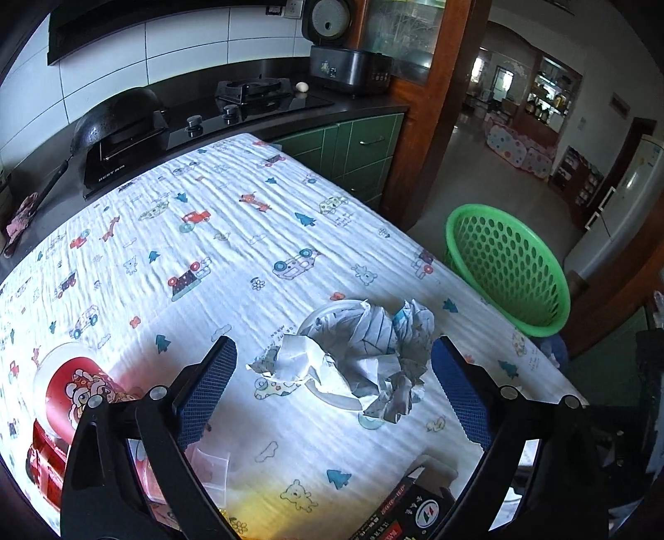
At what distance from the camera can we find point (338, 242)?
28.8 centimetres

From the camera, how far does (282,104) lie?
65.4 cm

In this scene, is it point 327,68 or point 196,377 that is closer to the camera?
point 196,377

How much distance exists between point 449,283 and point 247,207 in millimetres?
263

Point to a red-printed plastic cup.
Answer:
(78, 394)

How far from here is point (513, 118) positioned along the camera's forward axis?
3.214m

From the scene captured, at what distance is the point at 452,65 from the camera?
2.175 ft

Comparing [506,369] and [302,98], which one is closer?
[506,369]

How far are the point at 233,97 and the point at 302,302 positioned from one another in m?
0.748

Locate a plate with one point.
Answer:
(330, 393)

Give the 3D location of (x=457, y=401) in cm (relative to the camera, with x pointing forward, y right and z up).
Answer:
(8.0, 4.7, -5.1)

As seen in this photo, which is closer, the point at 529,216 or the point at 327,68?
the point at 327,68

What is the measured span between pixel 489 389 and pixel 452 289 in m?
0.213

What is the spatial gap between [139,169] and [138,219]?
8.21 inches

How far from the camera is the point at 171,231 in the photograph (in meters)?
0.269

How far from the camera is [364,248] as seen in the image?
0.287m

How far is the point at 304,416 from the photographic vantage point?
0.171m

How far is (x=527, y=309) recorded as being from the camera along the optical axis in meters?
0.405

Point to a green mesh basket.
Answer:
(506,265)

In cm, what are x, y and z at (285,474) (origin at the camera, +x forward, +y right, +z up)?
(13.9, -3.5, -14.9)
